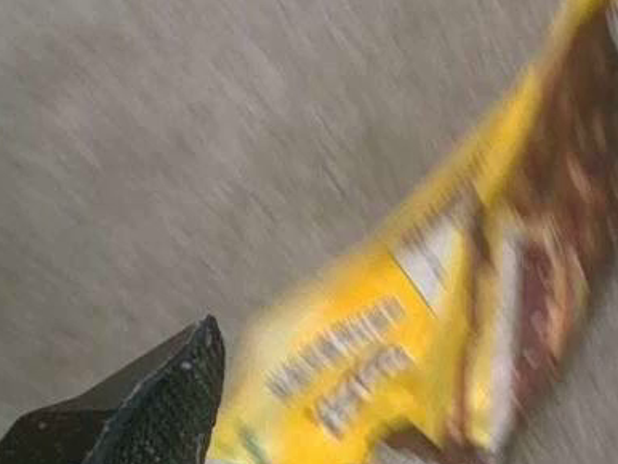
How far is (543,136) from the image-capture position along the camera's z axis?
0.18 m

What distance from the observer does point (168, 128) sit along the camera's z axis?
0.839 ft

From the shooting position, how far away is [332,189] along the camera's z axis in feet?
0.76

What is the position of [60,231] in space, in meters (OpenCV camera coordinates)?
(-0.071, 0.001, 0.250)

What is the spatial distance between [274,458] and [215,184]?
83mm

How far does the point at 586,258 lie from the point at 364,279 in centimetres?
5.6

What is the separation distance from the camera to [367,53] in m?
0.25

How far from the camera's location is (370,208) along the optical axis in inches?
8.93

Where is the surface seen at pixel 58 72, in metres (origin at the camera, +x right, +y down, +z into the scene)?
(-0.078, -0.037, 0.275)

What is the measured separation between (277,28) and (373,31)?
0.103 ft

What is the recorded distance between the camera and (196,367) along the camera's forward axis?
0.379ft

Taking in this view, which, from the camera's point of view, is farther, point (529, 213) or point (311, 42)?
point (311, 42)

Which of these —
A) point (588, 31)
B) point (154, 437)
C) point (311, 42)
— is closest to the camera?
point (154, 437)

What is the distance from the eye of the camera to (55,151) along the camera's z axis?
0.861 ft

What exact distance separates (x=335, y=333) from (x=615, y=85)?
0.281 feet

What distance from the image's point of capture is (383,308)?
190mm

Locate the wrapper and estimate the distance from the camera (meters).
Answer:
(477, 319), 0.180 meters

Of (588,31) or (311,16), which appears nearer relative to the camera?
(588,31)
